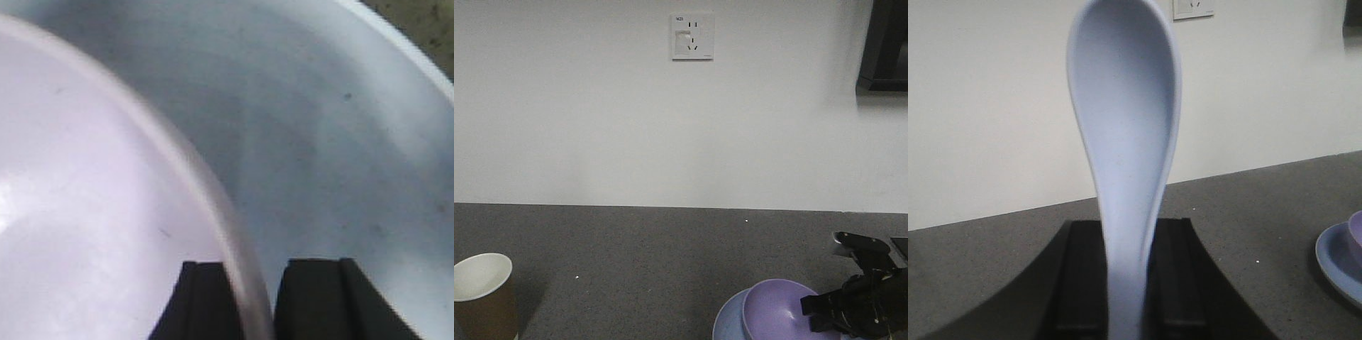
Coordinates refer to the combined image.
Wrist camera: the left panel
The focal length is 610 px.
**Estimate the camera's range to the lavender bowl seen at 7,236.**
Approx. 0.158m.

**What is the distance between the camera and the light blue plate seen at 369,151?**
Approx. 0.151m.

**how far between the lavender bowl seen at 7,236 and the light blue plate seen at 369,151**
Approx. 0.092m.

**the spot at pixel 403,238 vs the spot at pixel 94,43, which is further away**
The spot at pixel 94,43.

**Distance of the spot at pixel 282,268 from the lens?**
Approx. 0.160m.

**How distant is the spot at pixel 403,238 from the spot at pixel 130,51?**
Approx. 0.089m.

**Which is further into the scene, the spot at pixel 71,169 or the spot at pixel 197,159?**
The spot at pixel 71,169.

**How far from the camera would you say the spot at pixel 176,318 is?**
Approx. 0.093m.

